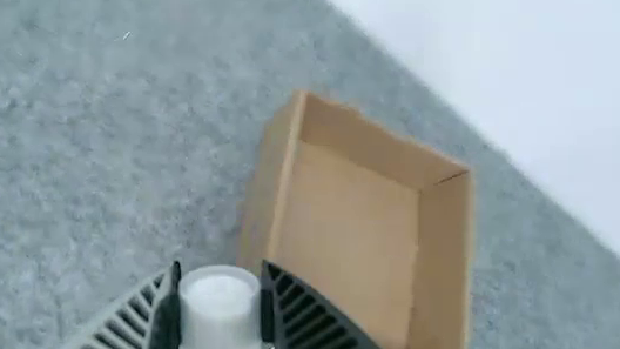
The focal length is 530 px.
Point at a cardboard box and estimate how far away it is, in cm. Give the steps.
Pixel: (431, 233)
Edges: (253, 176), (469, 281)
Span in the image = sqrt((469 - 253)**2 + (281 - 176)**2) = 240 px
Actual span ~ 16.0 cm
Depth = focal length * actual span / span in the image = 530 * 16.0 / 240 = 35.3 cm
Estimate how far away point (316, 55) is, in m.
0.375
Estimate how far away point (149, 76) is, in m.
0.325
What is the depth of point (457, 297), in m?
0.353
